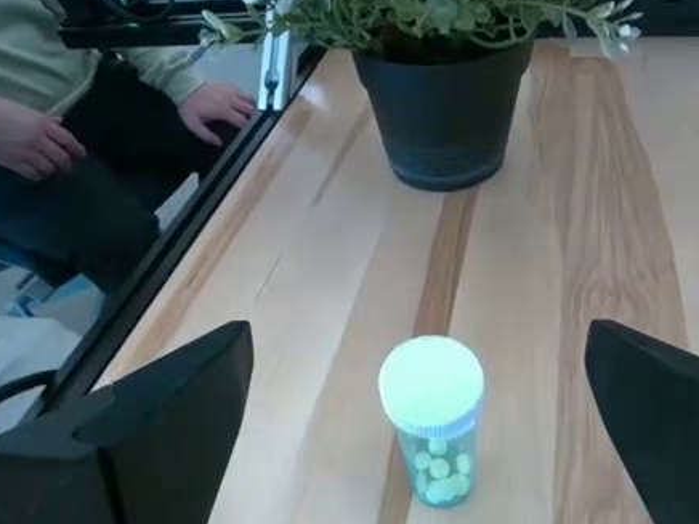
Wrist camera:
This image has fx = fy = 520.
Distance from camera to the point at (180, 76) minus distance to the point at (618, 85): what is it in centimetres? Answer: 65.1 cm
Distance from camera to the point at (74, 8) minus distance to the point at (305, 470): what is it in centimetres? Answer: 30.0 cm
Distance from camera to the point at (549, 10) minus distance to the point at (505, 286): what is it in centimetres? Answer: -5.1 cm
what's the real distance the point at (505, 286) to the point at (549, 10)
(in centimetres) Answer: 10.9 cm
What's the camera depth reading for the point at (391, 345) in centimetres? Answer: 21.3 cm
